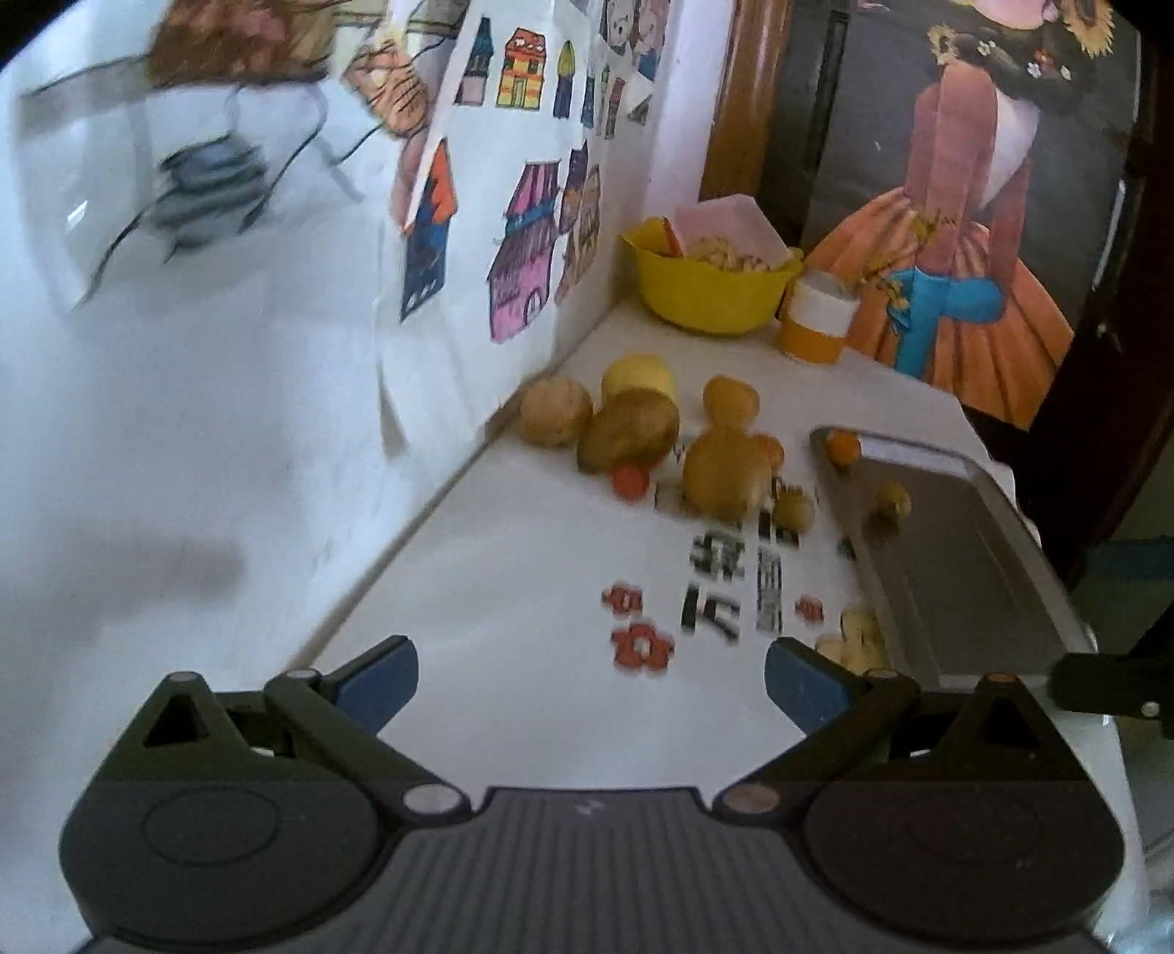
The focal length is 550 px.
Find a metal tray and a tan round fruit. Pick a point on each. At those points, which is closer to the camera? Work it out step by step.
Metal tray: at (963, 591), depth ≈ 31.7 cm
Tan round fruit: at (731, 402), depth ≈ 41.7 cm
Compare the depths: 31.7 < 41.7
Closer to the camera: metal tray
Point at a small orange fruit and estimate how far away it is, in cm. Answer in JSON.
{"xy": [841, 448], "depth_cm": 41.2}
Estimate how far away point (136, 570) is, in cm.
11.4
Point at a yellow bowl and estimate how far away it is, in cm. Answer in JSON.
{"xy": [690, 293], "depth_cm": 54.3}
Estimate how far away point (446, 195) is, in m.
0.21
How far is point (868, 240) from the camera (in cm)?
76.9
